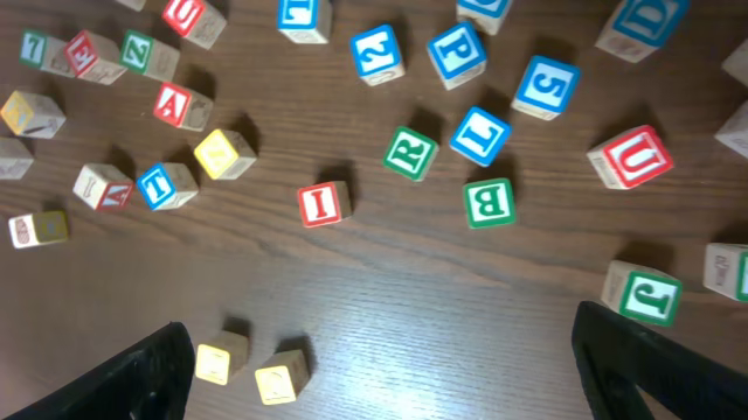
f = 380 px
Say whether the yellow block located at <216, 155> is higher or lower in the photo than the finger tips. higher
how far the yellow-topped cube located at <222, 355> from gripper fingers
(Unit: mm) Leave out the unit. 264
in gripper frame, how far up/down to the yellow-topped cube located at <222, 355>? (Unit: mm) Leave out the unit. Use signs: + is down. 169
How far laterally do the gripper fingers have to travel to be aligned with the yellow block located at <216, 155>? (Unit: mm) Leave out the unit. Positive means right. -123
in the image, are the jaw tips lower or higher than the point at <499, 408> higher
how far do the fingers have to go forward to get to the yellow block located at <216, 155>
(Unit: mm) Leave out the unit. 217
